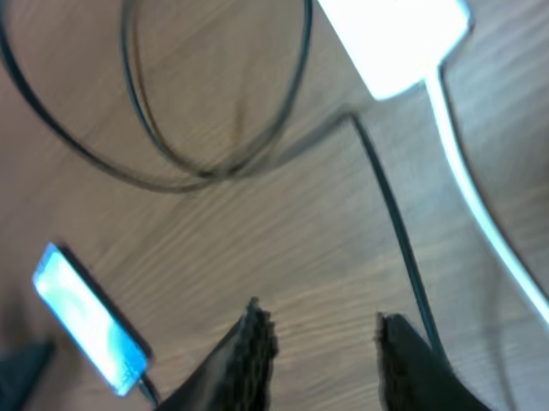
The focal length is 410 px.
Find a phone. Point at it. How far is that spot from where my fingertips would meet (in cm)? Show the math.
Where the fingertips would meet: at (333, 333), depth ≈ 9.5 cm
Phone: at (115, 349), depth ≈ 40.7 cm
Forward = object depth − fingertip depth = 40.7 − 9.5 = 31.2 cm
Right of the fingertips ≈ -22.2 cm
Down from the fingertips ≈ 13.2 cm
Total distance = √(forward² + right² + down²) = √(31.2² + (-22.2)² + 13.2²) = 40.5 cm
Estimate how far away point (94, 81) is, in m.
0.364
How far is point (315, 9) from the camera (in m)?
0.271
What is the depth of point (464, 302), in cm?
26.7
